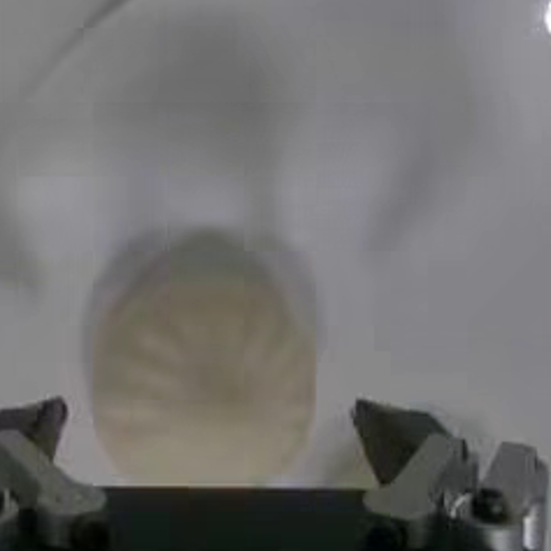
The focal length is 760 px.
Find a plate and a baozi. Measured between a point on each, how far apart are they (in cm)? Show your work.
Plate: at (540, 222), depth ≈ 29.6 cm
Baozi: at (203, 356), depth ≈ 25.5 cm
Difference across the image ≈ 14.1 cm
Depth difference = 29.6 − 25.5 = 4.1 cm
Straight-line distance = √(difference across the image² + depth difference²) = √(14.1² + 4.1²) = 14.7 cm
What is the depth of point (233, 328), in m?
0.261
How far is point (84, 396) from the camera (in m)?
0.279
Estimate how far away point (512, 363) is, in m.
0.300
